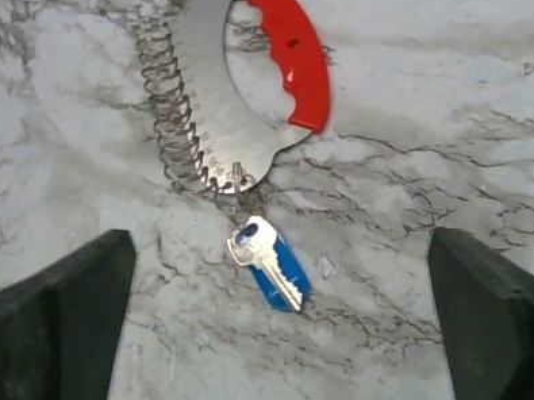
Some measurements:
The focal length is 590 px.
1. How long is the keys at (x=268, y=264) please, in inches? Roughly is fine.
2 in
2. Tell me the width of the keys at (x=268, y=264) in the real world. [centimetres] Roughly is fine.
2 cm
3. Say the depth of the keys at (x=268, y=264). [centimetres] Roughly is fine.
28 cm
